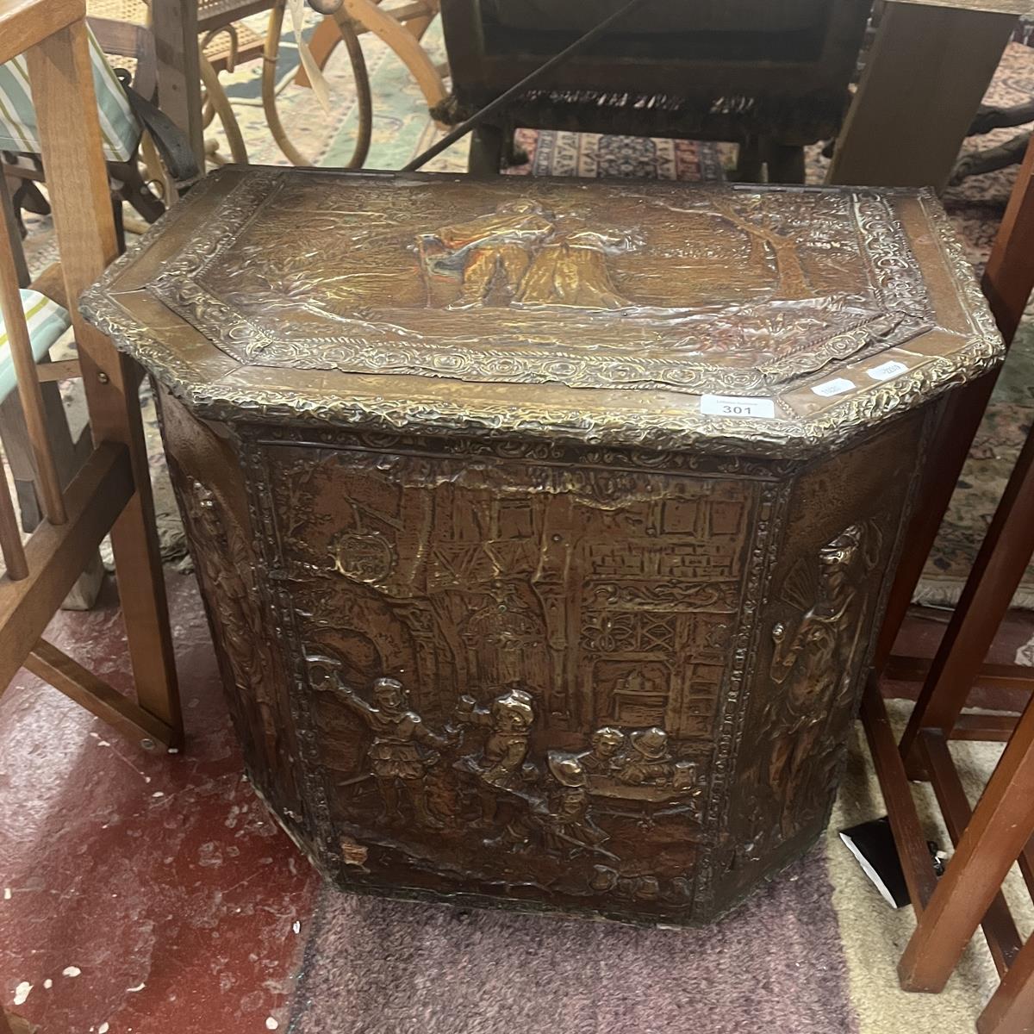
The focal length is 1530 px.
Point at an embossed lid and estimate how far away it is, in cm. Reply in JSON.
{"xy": [554, 305], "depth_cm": 79.5}
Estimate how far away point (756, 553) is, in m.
0.751
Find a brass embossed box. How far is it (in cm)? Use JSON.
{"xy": [544, 511], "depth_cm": 74.6}
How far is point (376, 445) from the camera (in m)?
0.738
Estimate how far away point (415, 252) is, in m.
0.845
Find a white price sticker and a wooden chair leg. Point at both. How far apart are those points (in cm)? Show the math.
White price sticker: pixel (736, 407), depth: about 70.9 cm
Wooden chair leg: pixel (100, 353), depth: about 88.5 cm
Difference across the image: about 34.6 cm
Depth difference = 88.5 - 70.9 = 17.6 cm
Total distance = sqrt(difference across the image^2 + depth difference^2) = sqrt(34.6^2 + 17.6^2) = 38.8 cm
